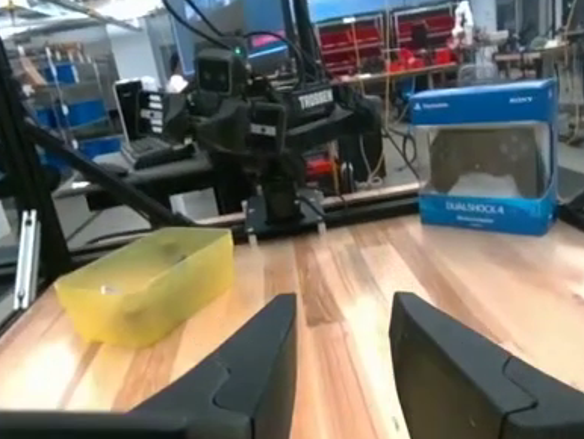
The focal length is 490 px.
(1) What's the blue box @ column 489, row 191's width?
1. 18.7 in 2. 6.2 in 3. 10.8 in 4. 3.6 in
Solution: 2
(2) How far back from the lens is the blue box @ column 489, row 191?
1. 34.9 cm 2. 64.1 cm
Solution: 2
